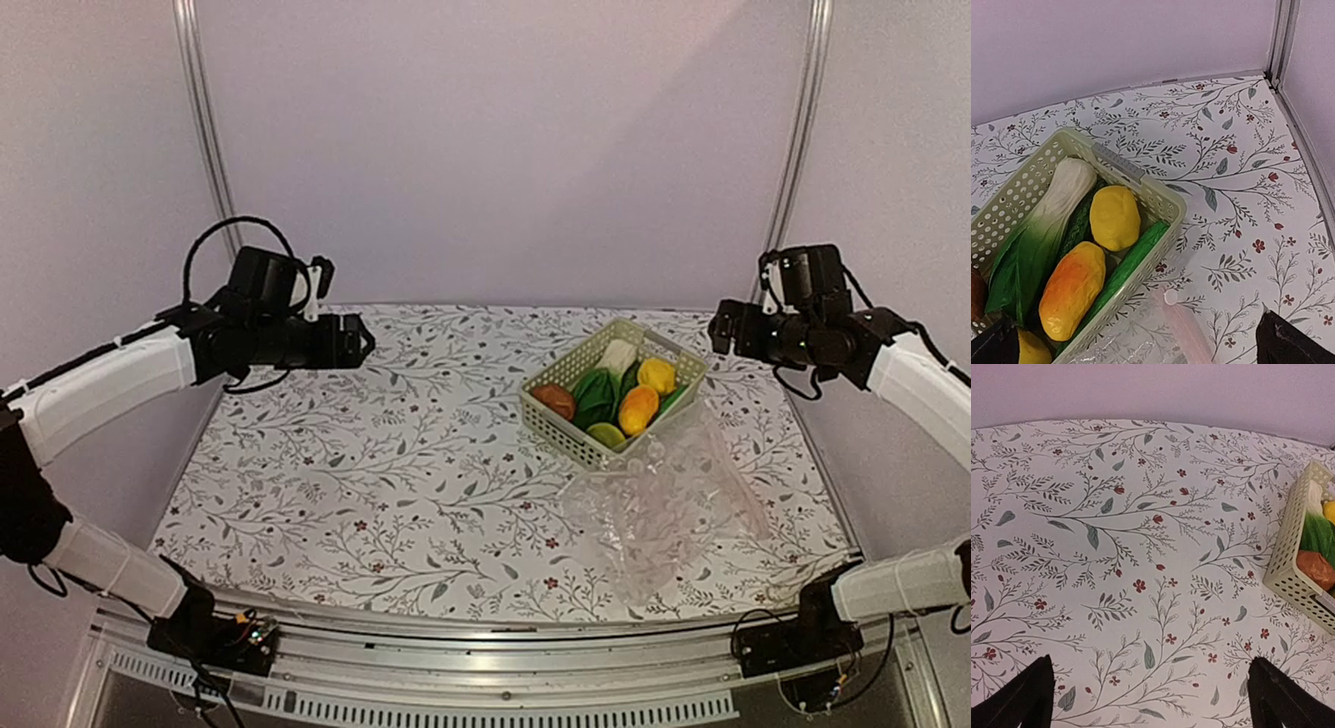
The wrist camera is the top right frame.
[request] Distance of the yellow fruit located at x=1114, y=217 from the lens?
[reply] 31.4 cm
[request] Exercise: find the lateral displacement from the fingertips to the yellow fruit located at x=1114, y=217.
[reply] 2.2 cm to the left
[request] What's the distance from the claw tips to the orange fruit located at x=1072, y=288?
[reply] 20.2 cm
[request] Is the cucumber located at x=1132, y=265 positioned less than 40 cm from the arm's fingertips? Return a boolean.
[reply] true
